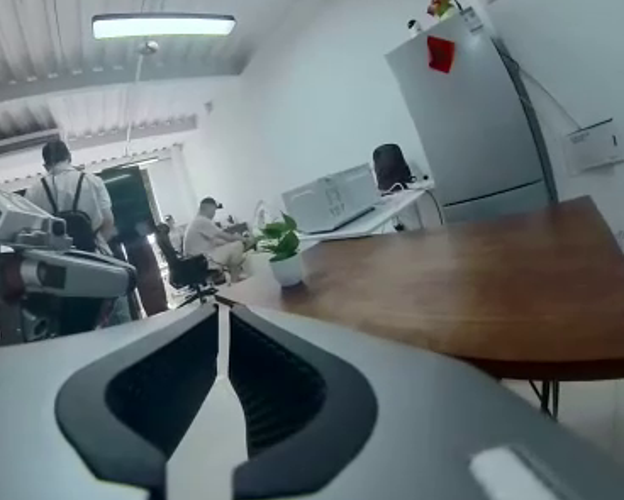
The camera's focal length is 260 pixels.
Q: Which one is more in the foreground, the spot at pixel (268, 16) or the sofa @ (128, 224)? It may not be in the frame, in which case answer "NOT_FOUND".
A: NOT_FOUND
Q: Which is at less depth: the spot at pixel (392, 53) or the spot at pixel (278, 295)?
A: the spot at pixel (278, 295)
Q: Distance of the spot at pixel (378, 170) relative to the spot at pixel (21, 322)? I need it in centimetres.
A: 191 cm
